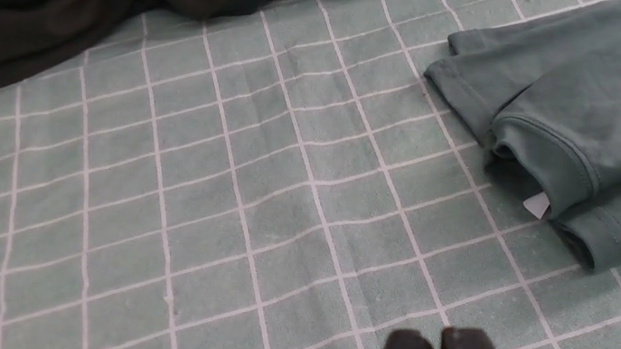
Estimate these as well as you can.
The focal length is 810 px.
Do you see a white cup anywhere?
nope

Give a pixel on the small white label, and its distance along the optical axis in centimeters.
(538, 205), 43.6 centimeters

